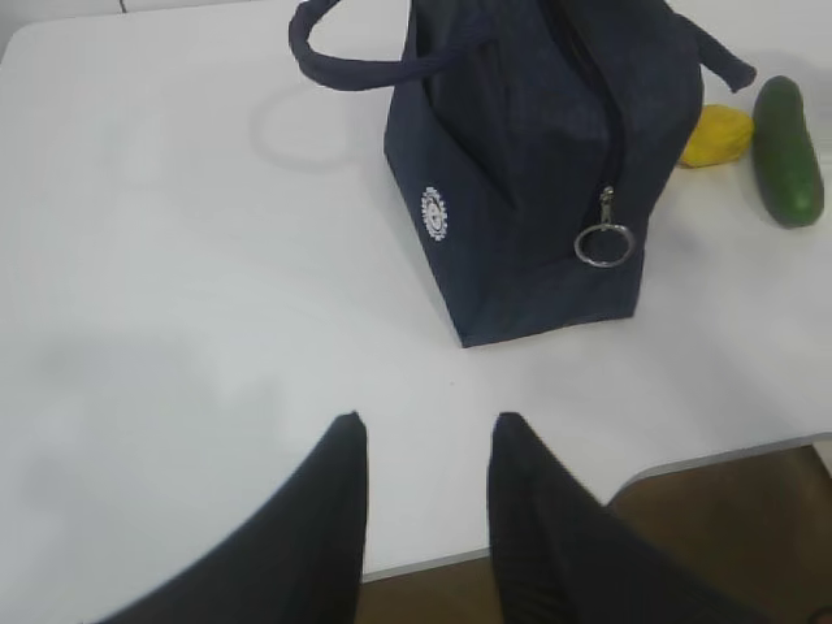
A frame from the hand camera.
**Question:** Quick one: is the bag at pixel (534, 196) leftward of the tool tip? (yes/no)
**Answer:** No

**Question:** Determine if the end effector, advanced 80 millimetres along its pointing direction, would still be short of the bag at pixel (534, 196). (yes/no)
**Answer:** Yes

